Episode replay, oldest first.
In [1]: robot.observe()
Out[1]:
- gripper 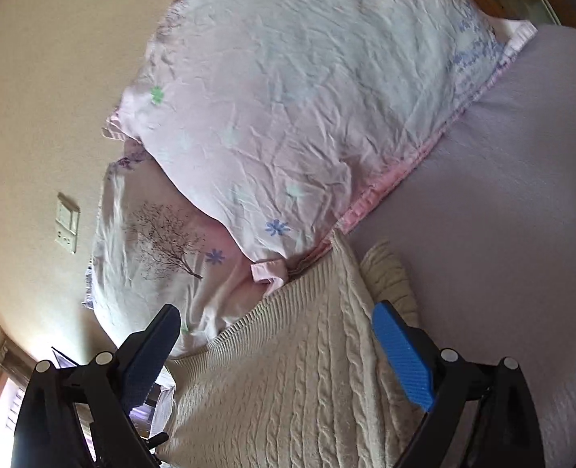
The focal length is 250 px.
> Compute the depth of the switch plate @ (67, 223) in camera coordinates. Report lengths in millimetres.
432
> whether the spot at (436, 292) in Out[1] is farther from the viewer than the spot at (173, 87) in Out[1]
No.
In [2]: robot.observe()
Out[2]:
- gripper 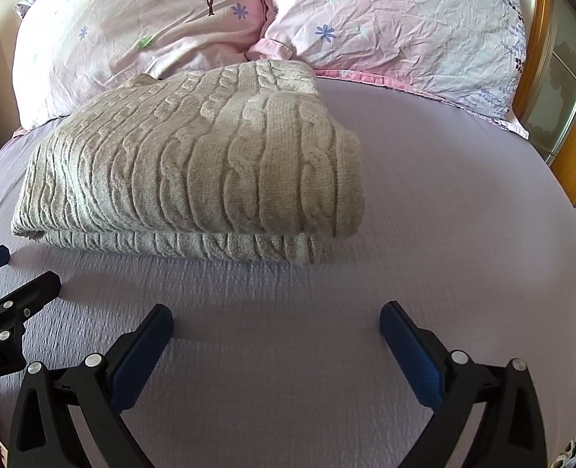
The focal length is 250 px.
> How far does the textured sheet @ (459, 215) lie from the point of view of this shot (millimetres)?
149
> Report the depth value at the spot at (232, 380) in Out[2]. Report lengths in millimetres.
85
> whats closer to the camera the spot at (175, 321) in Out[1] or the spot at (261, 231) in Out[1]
spot at (175, 321) in Out[1]
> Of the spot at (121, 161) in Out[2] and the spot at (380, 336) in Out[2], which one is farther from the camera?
spot at (380, 336) in Out[2]
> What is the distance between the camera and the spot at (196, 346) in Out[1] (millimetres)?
377
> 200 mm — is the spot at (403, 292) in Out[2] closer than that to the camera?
Yes.
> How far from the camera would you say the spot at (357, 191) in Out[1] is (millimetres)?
242
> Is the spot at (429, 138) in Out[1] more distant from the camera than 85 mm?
Yes.
